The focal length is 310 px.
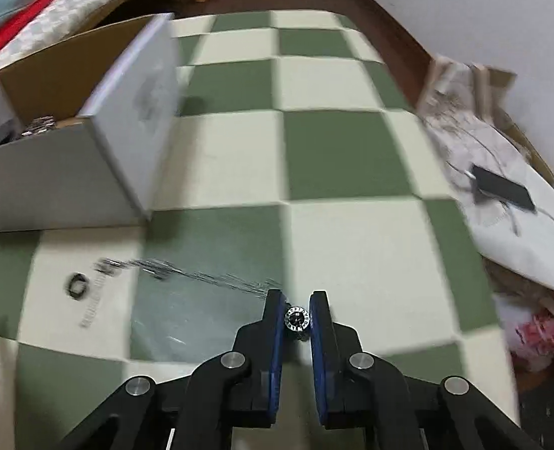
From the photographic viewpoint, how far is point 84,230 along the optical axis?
149 mm

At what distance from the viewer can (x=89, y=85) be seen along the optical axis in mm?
188

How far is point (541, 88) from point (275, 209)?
2.535 feet

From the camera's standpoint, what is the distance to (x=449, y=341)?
11.4 centimetres

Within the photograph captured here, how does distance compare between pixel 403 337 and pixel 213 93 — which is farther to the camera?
pixel 213 93

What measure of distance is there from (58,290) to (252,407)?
5.03 inches

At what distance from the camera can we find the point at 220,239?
14.5 cm

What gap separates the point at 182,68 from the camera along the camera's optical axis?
0.236 meters

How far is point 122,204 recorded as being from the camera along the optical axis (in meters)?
0.136

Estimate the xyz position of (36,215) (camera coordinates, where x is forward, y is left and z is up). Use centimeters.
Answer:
(13.7, 13.8, 0.5)

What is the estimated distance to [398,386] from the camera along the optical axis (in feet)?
0.200

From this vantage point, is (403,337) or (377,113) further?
(377,113)

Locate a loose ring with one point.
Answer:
[79, 285]

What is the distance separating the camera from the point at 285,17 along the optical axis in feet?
0.987

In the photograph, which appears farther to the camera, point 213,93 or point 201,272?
point 213,93

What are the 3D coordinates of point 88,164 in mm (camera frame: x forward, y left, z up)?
(111, 80, 25)

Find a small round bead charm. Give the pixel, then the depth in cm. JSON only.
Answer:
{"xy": [297, 318], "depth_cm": 12.0}

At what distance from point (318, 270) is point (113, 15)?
7.892ft

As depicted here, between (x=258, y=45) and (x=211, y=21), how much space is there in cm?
10.2
